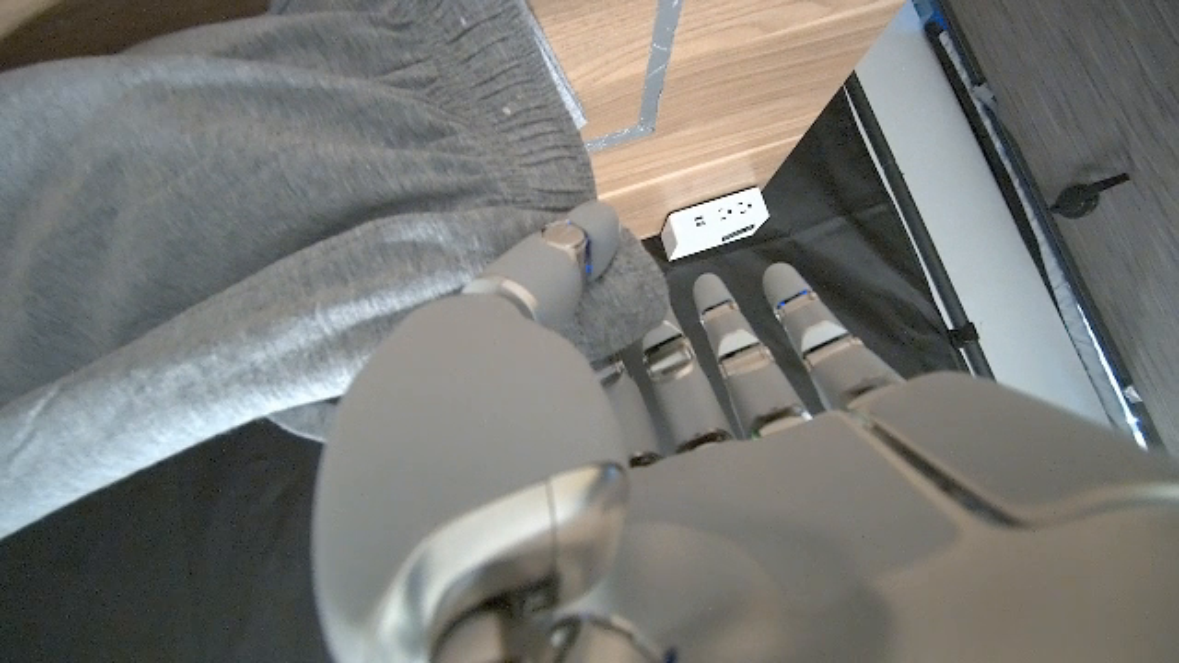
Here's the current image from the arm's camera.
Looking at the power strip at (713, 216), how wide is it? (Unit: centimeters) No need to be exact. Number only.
7
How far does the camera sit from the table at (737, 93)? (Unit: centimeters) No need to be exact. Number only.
38
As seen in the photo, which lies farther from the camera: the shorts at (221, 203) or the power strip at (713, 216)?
power strip
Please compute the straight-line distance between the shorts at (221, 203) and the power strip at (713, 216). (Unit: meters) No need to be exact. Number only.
0.55
